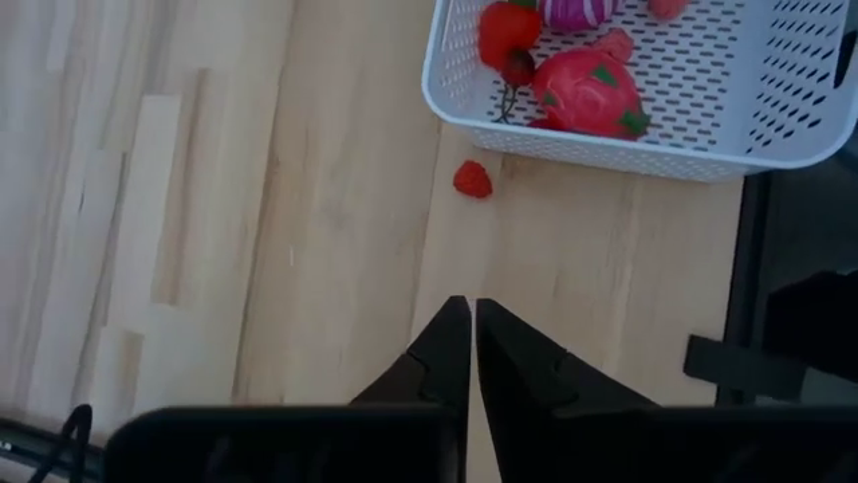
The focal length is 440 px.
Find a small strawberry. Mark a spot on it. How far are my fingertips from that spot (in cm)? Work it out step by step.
Where the fingertips would meet: at (472, 322), depth ≈ 11.0 cm
Small strawberry: at (472, 181), depth ≈ 29.7 cm
Ahead = object depth − fingertip depth = 29.7 − 11.0 = 18.7 cm
Right of the fingertips ≈ 1.8 cm
Down from the fingertips ≈ -6.3 cm
Straight-line distance = √(ahead² + right² + down²) = √(18.7² + 1.8² + (-6.3)²) = 19.8 cm
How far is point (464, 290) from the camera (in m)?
0.307
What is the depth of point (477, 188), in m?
0.299
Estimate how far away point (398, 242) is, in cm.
32.0
